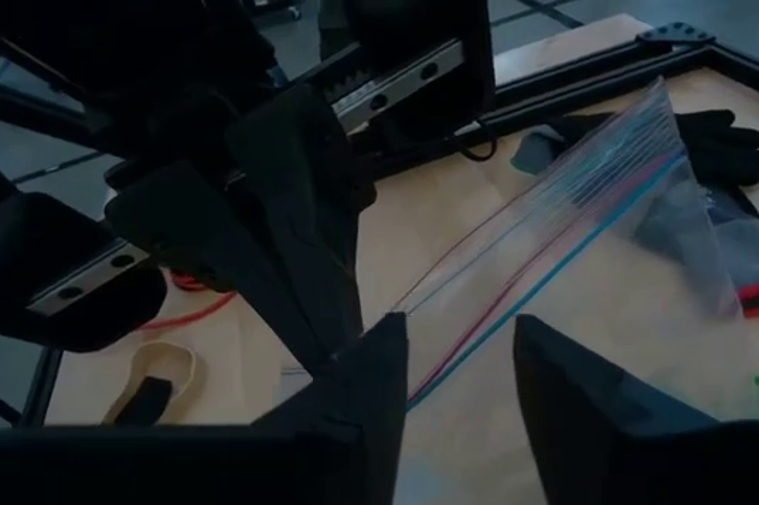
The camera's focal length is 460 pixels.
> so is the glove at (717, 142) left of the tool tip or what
No
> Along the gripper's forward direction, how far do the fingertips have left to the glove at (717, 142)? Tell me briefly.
Still 31 cm.
